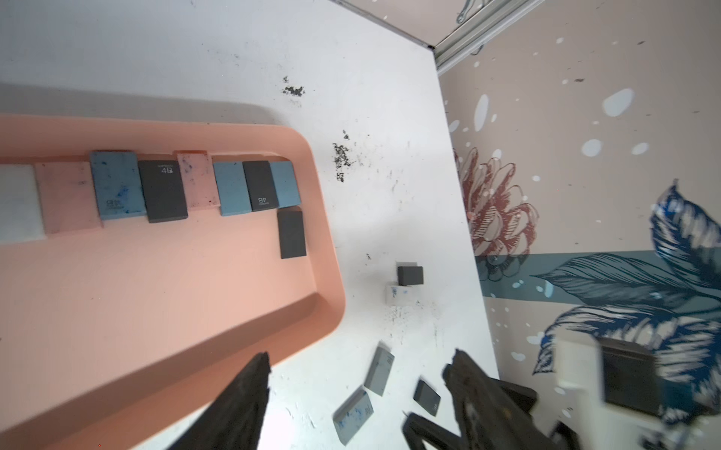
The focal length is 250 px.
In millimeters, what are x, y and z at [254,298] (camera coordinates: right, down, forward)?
(-97, 68, 234)

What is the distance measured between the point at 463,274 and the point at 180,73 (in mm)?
474

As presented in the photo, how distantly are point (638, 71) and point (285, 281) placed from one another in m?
0.529

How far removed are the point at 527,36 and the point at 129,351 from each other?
0.661m

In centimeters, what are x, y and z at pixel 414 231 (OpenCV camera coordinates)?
(8.7, 1.6, 39.6)

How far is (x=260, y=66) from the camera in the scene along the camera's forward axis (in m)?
0.274

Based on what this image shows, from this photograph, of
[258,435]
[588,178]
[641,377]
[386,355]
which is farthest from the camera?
[588,178]

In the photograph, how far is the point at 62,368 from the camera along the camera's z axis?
15.8 centimetres

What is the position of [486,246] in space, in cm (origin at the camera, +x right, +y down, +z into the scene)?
(27.5, 5.3, 54.7)

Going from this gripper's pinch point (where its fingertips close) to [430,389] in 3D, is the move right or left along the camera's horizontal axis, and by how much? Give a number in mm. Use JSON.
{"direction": "right", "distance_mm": 100}

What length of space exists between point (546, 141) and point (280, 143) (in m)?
0.445

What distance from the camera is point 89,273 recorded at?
17.1 centimetres

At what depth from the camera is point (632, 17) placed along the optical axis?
34.7 centimetres

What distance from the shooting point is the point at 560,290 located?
1.464ft

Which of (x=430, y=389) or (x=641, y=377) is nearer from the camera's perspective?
(x=641, y=377)

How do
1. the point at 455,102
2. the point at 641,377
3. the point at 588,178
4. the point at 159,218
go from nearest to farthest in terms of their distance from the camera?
the point at 641,377 < the point at 159,218 < the point at 588,178 < the point at 455,102

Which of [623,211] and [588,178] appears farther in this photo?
[588,178]

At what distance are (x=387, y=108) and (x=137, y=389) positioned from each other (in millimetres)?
407

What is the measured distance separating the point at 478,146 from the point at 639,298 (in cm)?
34.1

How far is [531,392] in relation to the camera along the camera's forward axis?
0.225 metres

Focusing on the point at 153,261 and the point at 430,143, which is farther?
the point at 430,143

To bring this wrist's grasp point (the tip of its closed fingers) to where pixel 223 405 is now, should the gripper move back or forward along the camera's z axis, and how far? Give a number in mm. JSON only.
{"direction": "back", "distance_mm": 26}

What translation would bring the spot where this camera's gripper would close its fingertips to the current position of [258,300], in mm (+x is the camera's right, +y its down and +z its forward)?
(-94, 20, 141)

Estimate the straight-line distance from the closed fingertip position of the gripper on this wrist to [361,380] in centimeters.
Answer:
23.6

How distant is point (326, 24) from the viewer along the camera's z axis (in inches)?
13.59

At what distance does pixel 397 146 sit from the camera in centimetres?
40.0

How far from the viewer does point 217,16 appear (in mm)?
253
